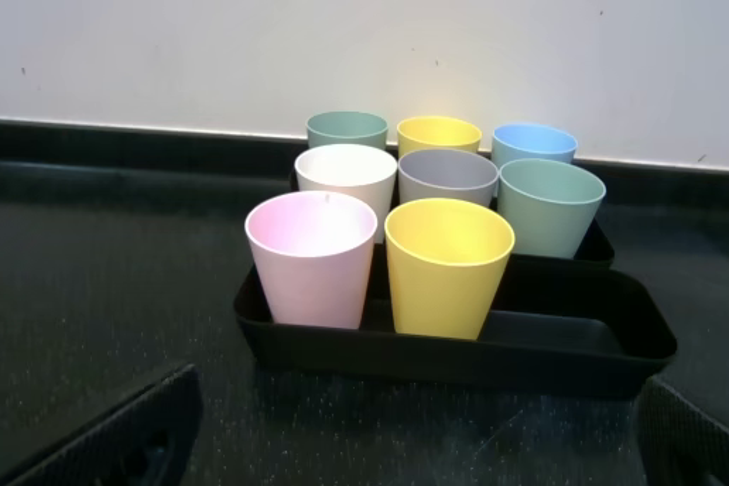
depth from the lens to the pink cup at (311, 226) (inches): 12
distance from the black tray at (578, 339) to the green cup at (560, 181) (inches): 5
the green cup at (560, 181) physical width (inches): 3
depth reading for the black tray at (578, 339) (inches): 13
